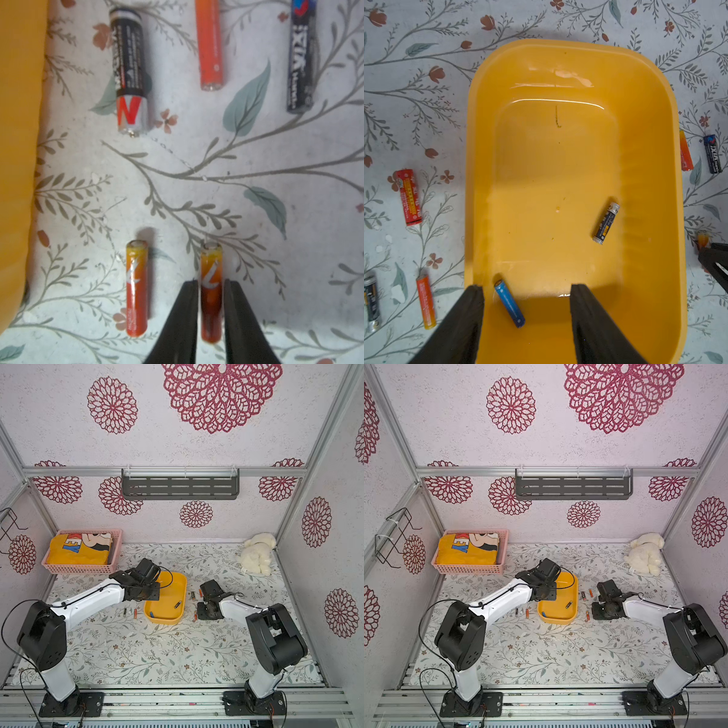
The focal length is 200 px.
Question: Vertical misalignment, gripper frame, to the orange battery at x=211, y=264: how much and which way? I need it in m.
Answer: I'd say 0.016 m up.

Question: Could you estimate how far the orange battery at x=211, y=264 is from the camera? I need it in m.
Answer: Close to 0.090 m.

